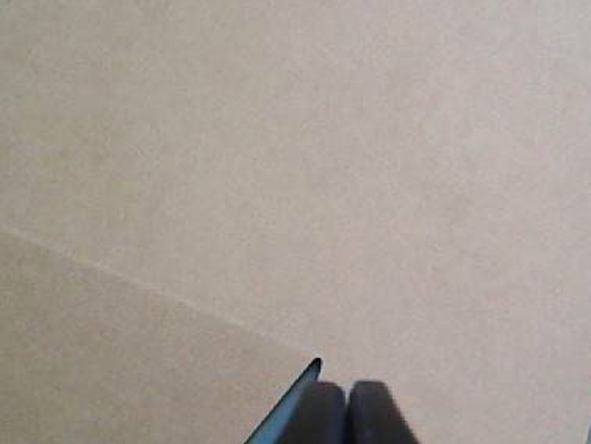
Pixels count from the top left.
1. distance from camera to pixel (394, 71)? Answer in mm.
334
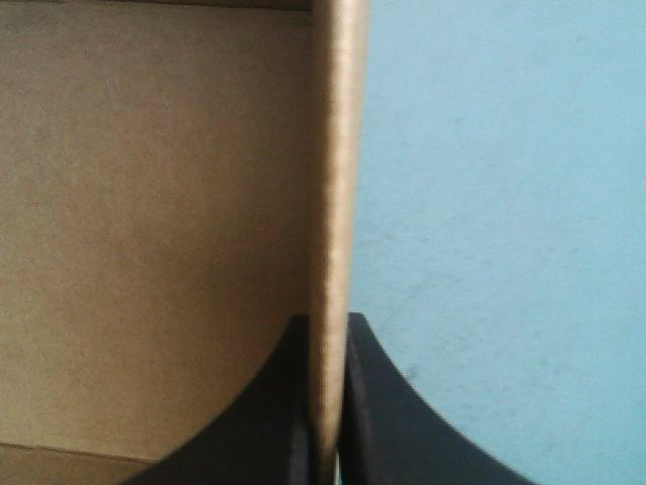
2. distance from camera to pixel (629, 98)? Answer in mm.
298
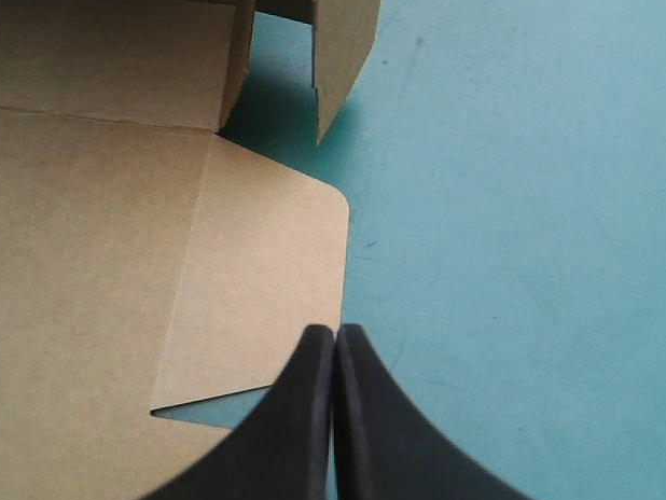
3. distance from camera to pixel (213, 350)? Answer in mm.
306
